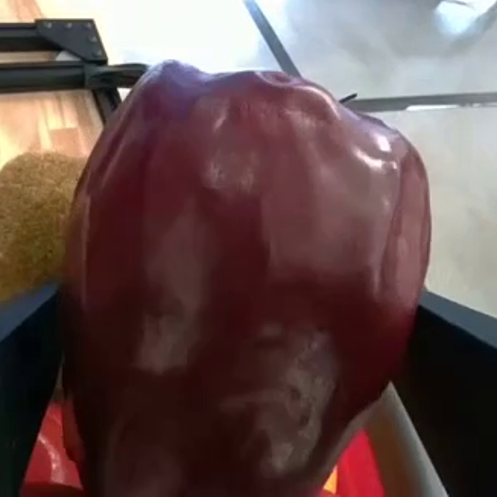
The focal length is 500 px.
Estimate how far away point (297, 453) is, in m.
0.084
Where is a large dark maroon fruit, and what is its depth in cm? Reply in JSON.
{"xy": [250, 254], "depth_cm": 7.7}
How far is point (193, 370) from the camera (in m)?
0.081
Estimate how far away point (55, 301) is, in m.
0.097
